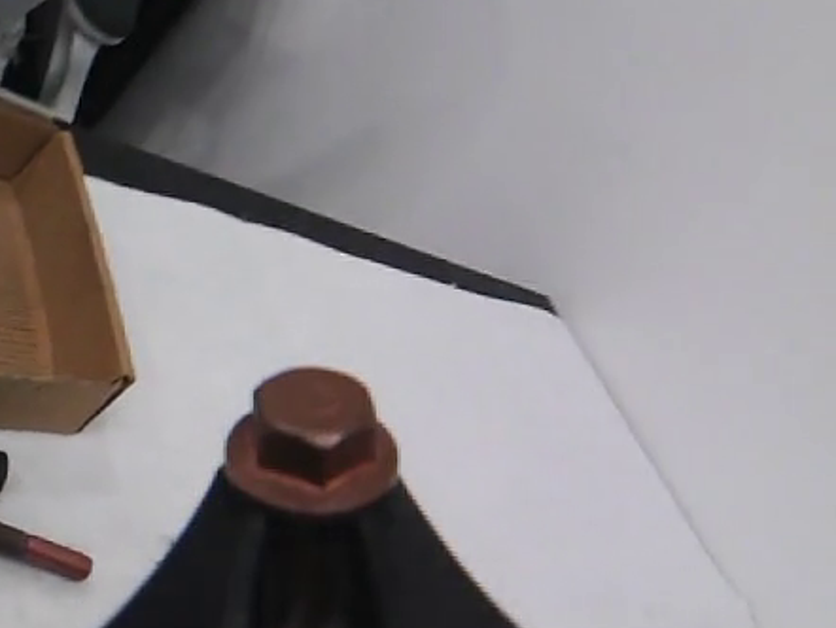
> depth from camera for the rust-brown bolt at [314, 454]
10.1 cm
> How wide should I open the fingers to get around the rust-brown bolt at [314, 454]?
1.9 cm
